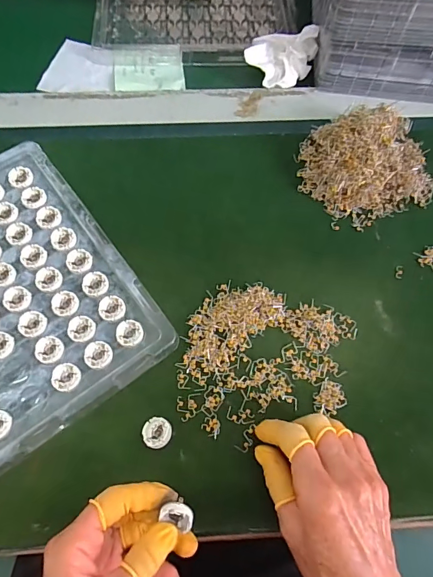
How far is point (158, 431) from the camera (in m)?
0.308
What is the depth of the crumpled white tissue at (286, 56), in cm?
45.2
